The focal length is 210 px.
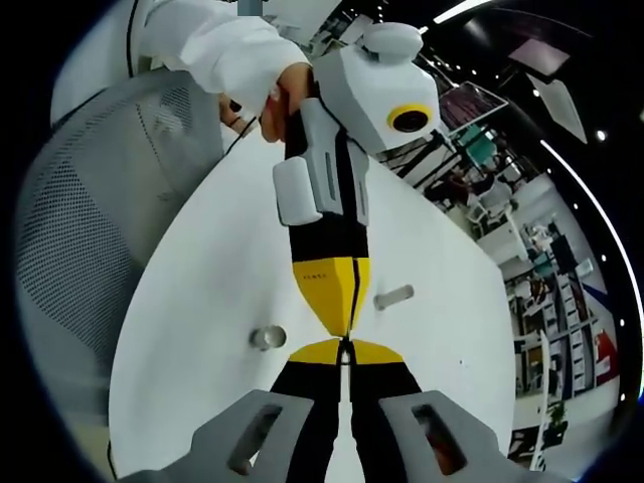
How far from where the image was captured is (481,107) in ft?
1.366

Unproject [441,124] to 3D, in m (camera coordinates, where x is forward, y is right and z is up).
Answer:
(0.539, 0.339, 0.390)

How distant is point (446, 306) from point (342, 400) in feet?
1.069

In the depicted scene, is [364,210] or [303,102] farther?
[364,210]

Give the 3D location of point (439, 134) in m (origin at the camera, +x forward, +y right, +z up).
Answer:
(0.494, 0.296, 0.318)

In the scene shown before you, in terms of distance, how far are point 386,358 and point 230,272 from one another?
8.03 inches

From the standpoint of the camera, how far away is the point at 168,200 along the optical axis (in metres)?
0.235

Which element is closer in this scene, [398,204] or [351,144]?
[351,144]

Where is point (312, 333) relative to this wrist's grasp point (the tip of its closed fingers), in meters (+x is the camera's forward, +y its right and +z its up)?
(0.122, -0.031, -0.045)

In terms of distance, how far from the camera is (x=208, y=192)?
0.255 metres

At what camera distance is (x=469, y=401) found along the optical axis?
33.1cm

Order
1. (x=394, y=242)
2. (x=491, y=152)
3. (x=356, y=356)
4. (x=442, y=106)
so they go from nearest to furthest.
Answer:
(x=356, y=356), (x=394, y=242), (x=442, y=106), (x=491, y=152)

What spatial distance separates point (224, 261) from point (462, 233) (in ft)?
2.497

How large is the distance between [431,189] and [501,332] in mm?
1805

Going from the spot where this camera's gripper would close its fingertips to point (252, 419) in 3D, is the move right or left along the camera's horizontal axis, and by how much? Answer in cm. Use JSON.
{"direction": "left", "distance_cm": 2.8}

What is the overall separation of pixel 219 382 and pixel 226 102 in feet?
2.620

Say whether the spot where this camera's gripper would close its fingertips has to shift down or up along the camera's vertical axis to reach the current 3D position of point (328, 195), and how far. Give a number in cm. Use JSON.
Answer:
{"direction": "up", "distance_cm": 8.6}

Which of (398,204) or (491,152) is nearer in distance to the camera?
(398,204)

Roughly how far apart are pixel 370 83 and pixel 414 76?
2.6cm

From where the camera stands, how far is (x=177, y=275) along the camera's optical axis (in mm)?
190

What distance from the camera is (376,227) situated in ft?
1.343

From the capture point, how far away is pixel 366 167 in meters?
0.161

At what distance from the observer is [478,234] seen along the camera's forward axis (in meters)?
2.965

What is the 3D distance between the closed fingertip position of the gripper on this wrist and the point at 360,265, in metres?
0.052

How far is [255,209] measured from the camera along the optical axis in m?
0.284

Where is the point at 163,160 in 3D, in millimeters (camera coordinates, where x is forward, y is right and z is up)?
(199, -227, 115)

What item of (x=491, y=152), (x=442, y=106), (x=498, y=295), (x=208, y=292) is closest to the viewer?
(x=208, y=292)
